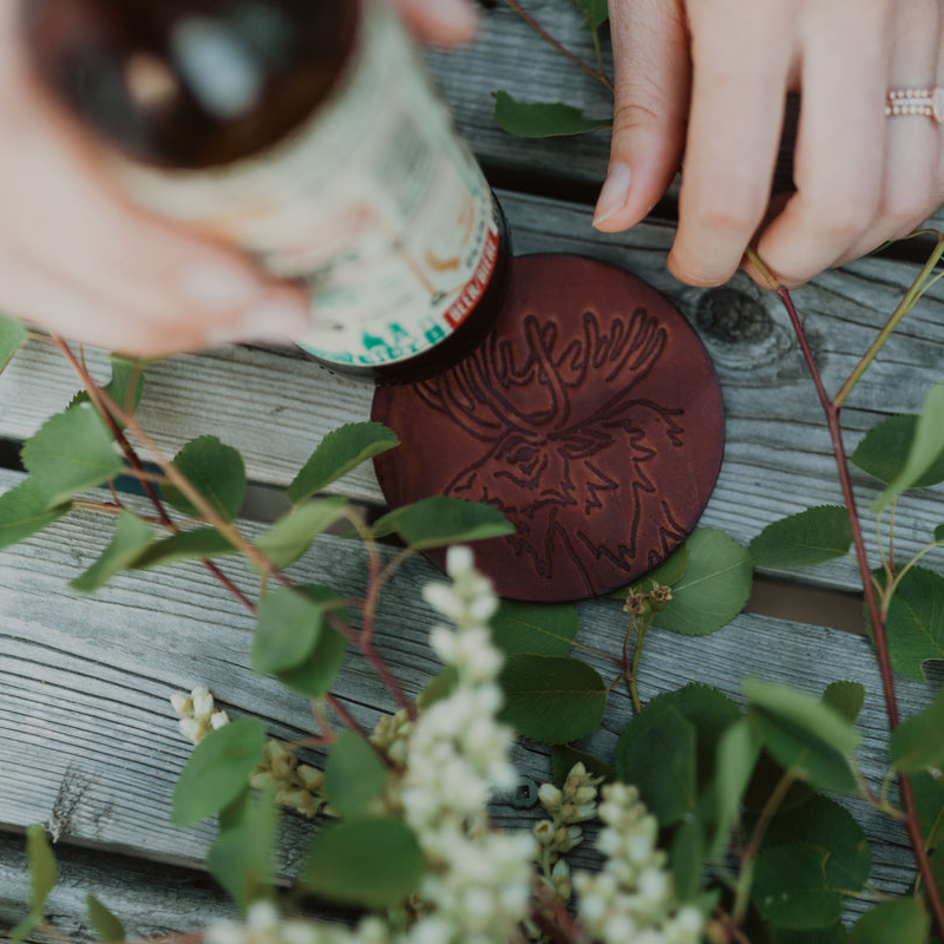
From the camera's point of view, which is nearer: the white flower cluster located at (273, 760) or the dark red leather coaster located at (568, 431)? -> the white flower cluster
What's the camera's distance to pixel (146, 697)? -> 30.4 cm
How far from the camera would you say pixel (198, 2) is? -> 15.7 cm
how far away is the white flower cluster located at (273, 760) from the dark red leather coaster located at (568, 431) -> 12.4 cm
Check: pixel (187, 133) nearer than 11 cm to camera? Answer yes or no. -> no
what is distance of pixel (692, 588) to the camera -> 28.3 cm
